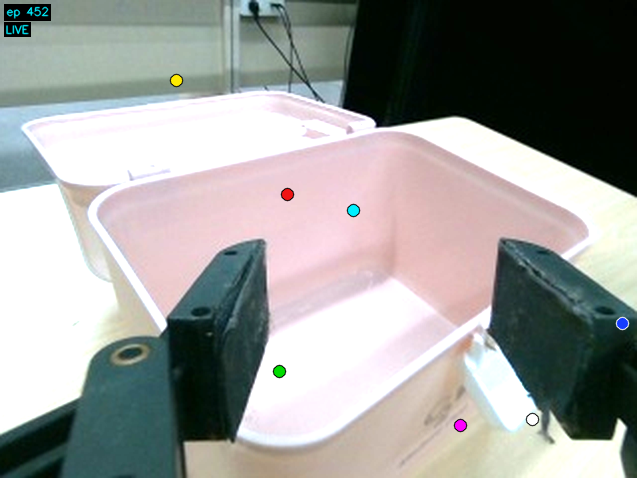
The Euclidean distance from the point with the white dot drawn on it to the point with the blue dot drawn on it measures 25 cm.
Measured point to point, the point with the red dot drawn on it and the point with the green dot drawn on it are 12 cm apart.
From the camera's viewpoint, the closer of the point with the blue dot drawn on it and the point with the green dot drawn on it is the point with the blue dot drawn on it.
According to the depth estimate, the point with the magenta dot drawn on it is 26 cm from the camera.
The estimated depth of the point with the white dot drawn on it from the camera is 27 cm.
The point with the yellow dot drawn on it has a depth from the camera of 158 cm.
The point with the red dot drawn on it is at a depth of 28 cm.
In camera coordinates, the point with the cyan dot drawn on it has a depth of 32 cm.
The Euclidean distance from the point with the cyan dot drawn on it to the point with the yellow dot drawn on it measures 148 cm.
